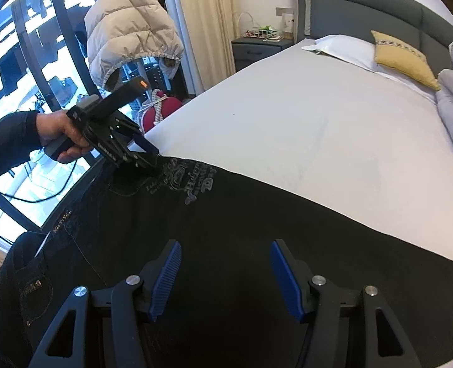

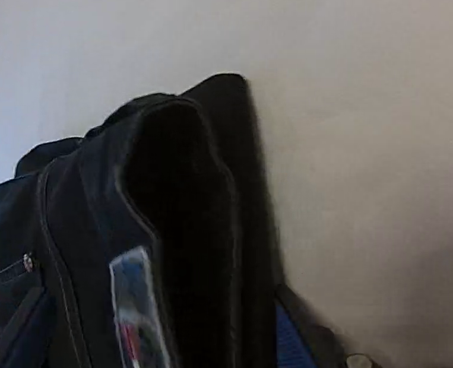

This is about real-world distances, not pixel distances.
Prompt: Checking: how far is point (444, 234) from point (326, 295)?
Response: About 4.6 cm.

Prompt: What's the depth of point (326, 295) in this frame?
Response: About 12.1 cm.

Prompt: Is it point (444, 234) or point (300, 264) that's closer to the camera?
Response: Point (444, 234).

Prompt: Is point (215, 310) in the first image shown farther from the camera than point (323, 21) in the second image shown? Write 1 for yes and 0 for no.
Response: 1

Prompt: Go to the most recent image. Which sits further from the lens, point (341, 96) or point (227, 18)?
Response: Point (227, 18).

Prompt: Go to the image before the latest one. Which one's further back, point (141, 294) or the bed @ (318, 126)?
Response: The bed @ (318, 126).

